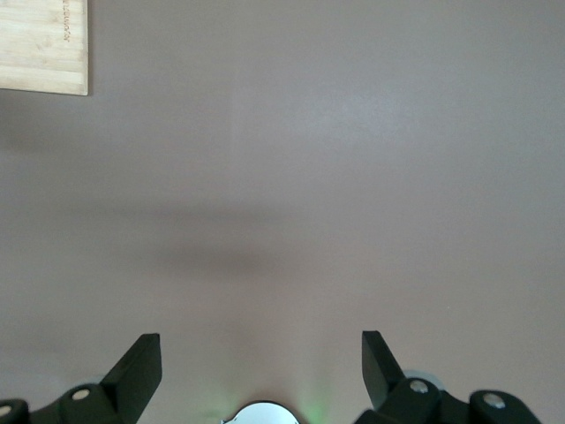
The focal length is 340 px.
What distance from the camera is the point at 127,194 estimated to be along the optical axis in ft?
2.08

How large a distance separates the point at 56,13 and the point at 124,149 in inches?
9.73

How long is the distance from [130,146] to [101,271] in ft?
0.83

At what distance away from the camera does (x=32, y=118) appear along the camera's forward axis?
2.021ft

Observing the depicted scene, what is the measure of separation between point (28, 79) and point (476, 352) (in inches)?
38.36

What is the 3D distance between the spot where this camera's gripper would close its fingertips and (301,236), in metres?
0.48

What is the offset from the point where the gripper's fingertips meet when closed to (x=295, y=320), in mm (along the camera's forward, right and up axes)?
(503, 31, -149)

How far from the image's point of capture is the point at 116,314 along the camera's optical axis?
2.224 ft

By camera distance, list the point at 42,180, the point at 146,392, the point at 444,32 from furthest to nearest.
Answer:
the point at 42,180 > the point at 444,32 > the point at 146,392

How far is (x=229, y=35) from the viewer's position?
1.905 feet

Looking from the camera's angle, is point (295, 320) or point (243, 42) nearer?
point (243, 42)

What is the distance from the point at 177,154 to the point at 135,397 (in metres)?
0.54

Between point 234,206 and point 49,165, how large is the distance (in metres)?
0.35

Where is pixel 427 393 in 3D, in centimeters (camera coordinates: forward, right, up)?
(10.0, 4.2, -5.3)

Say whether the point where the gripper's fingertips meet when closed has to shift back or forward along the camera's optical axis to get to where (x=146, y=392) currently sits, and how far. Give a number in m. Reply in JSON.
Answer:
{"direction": "back", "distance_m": 0.030}

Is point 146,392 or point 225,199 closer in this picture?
point 146,392

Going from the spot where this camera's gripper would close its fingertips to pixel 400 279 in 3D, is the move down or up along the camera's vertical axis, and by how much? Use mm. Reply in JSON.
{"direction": "down", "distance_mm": 65}

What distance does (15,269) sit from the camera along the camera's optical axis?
669 mm

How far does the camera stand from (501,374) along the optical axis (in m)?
0.67

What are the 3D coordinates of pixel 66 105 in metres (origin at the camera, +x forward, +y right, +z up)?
(0.610, -0.393, 0.194)

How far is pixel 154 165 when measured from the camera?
62.4cm

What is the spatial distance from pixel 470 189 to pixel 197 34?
55.2cm

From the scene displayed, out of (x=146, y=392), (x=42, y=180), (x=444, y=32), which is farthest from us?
(x=42, y=180)

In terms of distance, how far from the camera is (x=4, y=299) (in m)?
0.68

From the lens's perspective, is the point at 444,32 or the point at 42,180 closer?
the point at 444,32

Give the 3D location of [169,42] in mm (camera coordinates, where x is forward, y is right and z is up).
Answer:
(586, -200, 295)

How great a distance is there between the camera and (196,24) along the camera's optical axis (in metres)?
0.58
